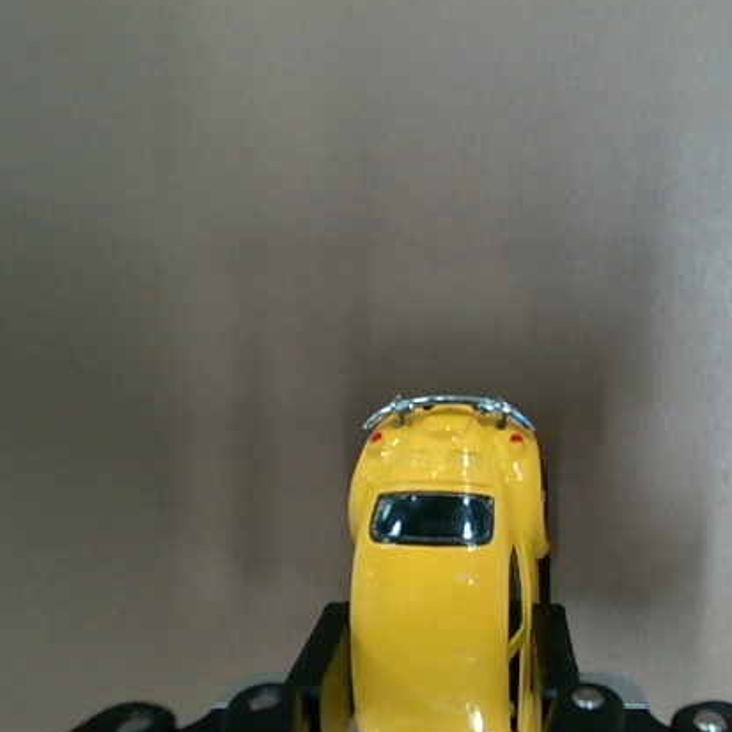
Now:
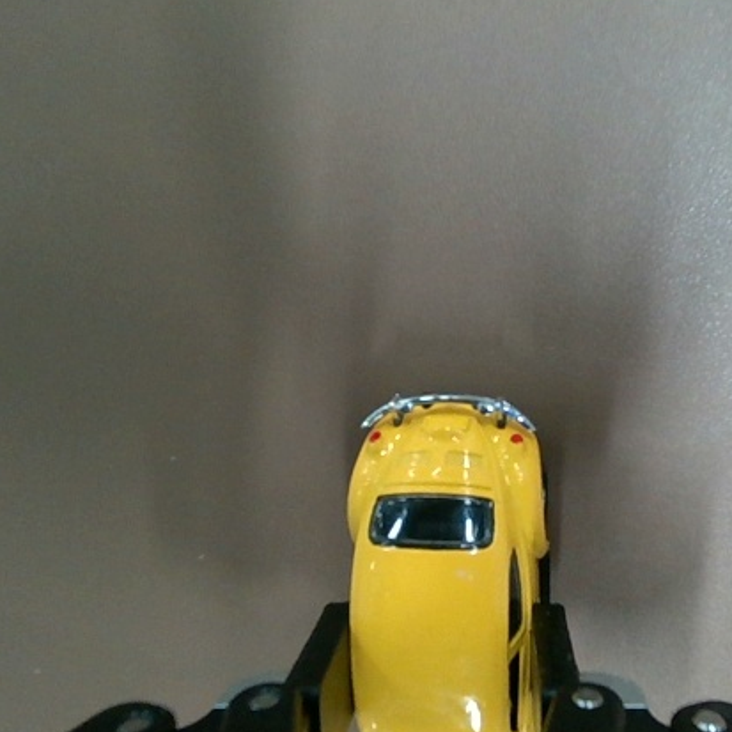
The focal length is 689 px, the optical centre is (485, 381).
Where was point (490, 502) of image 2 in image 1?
moved
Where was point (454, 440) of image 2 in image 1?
moved
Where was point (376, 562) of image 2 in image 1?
moved
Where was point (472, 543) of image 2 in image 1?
moved
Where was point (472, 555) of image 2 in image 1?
moved
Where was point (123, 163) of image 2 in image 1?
out of view
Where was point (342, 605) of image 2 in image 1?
on the gripper
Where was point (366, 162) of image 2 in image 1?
out of view
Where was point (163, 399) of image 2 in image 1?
out of view
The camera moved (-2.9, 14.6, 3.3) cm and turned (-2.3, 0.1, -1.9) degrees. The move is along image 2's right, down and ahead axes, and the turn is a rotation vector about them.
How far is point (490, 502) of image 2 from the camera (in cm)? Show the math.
Same point in image 1: it moved, so can't triangulate
Depth ≈ 13.7 cm
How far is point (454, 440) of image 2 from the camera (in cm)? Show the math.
Same point in image 1: it moved, so can't triangulate
Depth ≈ 14.0 cm
